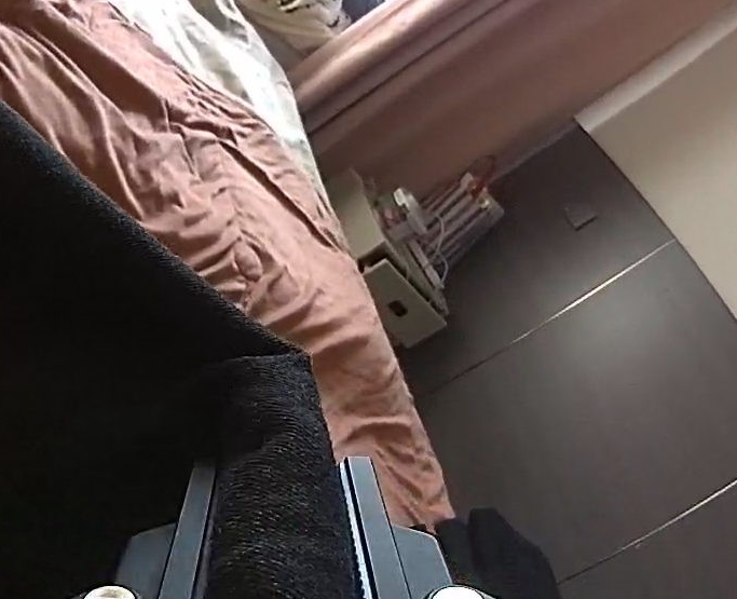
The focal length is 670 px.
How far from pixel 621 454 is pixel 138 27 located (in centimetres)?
145.8

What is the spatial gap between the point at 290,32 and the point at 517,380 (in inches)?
45.04

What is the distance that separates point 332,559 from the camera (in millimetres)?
91

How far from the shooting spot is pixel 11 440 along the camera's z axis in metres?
0.127

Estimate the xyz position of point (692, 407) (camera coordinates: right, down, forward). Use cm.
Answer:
(84.8, 27.2, 156.6)

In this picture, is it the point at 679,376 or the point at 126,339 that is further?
the point at 679,376

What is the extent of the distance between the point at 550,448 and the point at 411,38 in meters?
1.150

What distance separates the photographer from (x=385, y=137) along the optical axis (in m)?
1.923

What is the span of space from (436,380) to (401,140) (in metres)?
0.717

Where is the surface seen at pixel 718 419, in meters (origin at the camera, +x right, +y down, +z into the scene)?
(0.904, 0.298, 1.516)

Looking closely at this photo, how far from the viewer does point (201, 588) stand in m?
0.082

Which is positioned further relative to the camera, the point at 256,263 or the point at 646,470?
the point at 646,470

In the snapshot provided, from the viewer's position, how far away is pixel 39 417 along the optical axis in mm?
127

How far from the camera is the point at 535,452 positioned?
171.2 centimetres

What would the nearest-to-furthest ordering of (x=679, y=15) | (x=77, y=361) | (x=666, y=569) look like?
(x=77, y=361) < (x=666, y=569) < (x=679, y=15)

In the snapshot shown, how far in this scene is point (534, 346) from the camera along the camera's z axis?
186.9 cm

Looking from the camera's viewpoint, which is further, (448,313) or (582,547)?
(448,313)

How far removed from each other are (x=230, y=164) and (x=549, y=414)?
1.191 m

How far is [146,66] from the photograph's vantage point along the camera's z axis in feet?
2.715

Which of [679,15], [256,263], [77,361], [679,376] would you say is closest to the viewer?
[77,361]

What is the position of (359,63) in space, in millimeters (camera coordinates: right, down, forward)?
(-11, -633, 1712)

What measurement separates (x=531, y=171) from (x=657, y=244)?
0.527 m

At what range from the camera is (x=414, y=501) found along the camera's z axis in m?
0.883
